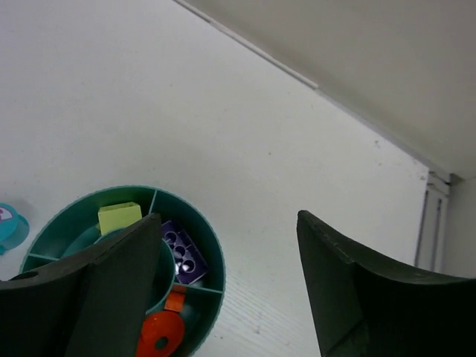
Which border of the frame, right or left, lies nearest the teal bowl located at (71, 230)?
left
In the picture, is moving to the teal bowl located at (71, 230) from the centre a move away from or towards the left edge?
towards
